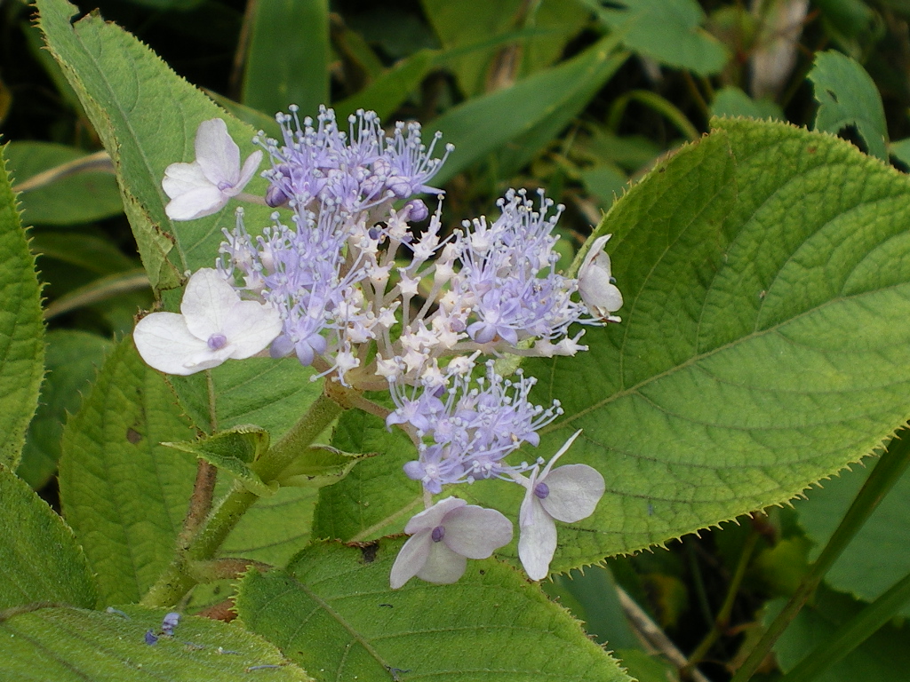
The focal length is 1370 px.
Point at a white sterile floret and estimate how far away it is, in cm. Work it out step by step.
Position in the image: (554, 504)
Edge pixels: (525, 570), (579, 430)
Size in the image = √((579 − 525)² + (570 − 430)²) = 150 px
Actual size ≈ 2.7 cm
Distance = focal length × actual size ÷ size in the image = 1370 × 2.7 ÷ 150 = 24.7 cm
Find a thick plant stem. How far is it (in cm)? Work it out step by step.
Position in the image: (237, 504)
Edge pixels: (148, 605), (332, 400)
Size in the image = √((332 − 148)² + (605 − 400)²) = 275 px
Actual size ≈ 5.3 cm
Distance = focal length × actual size ÷ size in the image = 1370 × 5.3 ÷ 275 = 26.4 cm
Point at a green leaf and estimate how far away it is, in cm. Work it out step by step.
Position in the image: (125, 476)
Edge pixels: (122, 603), (127, 337)
Size in the image = √((127 − 122)² + (603 − 337)²) = 266 px
Actual size ≈ 6.2 cm
Distance = focal length × actual size ÷ size in the image = 1370 × 6.2 ÷ 266 = 31.9 cm
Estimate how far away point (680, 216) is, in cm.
28.4
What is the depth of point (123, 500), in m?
0.32
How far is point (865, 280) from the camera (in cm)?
28.7
